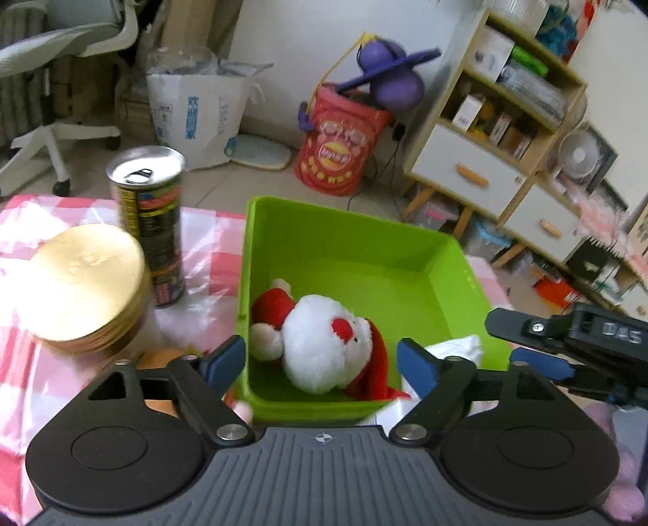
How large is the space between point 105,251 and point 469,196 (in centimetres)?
97.7

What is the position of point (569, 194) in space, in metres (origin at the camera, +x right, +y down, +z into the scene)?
(0.962, -0.311, 0.862)

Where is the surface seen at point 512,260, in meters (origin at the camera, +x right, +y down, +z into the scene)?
(0.797, -0.053, 1.096)

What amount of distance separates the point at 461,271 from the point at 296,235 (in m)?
0.19

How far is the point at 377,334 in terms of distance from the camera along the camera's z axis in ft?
0.80

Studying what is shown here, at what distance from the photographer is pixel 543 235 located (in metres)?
0.89

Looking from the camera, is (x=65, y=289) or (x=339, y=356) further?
(x=339, y=356)

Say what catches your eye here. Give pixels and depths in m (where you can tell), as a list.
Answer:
- pale pink soft mass [619,486]
- Santa plush [319,344]: 0.197 m

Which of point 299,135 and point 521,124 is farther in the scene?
point 299,135

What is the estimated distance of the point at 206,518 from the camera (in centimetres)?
3.4

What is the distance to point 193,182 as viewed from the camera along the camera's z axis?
86.1 cm

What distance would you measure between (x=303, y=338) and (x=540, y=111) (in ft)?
3.01

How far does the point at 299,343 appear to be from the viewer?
199mm

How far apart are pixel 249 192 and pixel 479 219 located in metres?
0.82

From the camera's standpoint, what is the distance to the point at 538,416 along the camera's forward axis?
0.180 feet

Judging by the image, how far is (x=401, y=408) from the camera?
0.445 feet

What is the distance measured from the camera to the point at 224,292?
27.2 cm

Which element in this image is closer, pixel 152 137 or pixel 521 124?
pixel 521 124
